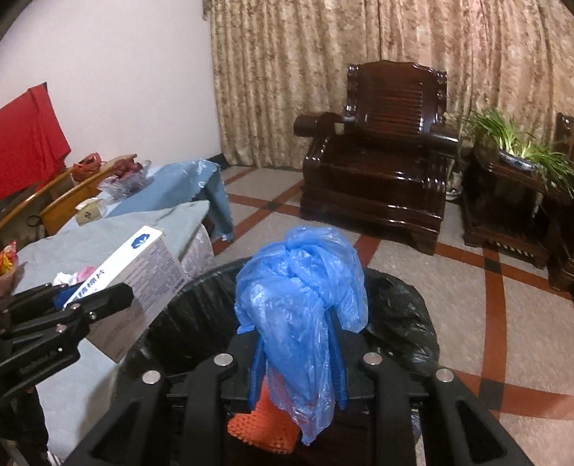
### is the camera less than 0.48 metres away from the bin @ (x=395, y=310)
yes

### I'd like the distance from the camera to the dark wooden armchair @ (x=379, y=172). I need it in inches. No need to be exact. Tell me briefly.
The depth of the dark wooden armchair @ (x=379, y=172) is 42 inches.

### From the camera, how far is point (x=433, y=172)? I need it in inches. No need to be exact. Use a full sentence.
From where the picture was taken, point (x=433, y=172) is about 37 inches away.

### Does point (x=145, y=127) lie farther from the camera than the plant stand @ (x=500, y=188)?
yes

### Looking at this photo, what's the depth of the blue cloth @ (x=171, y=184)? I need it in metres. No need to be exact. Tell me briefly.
The depth of the blue cloth @ (x=171, y=184) is 0.85 metres.

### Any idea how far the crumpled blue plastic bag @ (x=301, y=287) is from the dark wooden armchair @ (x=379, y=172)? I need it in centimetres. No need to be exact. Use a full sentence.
The segment joining the crumpled blue plastic bag @ (x=301, y=287) and the dark wooden armchair @ (x=379, y=172) has a length of 111 centimetres.

